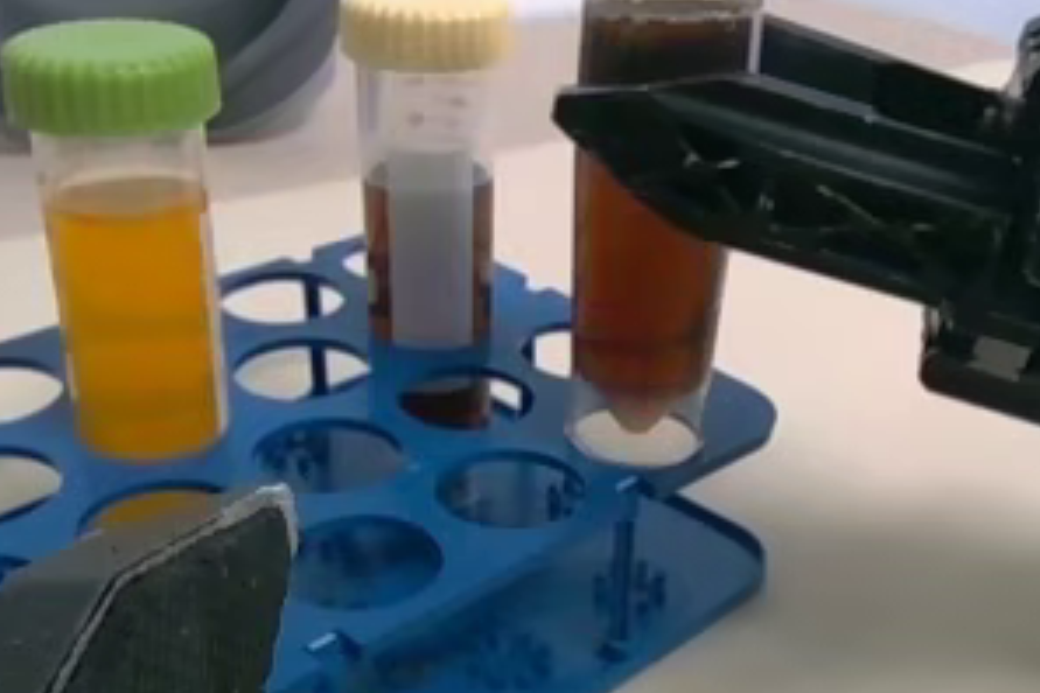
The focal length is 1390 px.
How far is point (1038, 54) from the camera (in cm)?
23.0
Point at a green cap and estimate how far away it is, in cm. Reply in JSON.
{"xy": [99, 75], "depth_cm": 22.6}
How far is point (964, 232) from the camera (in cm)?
21.8
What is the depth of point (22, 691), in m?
0.066
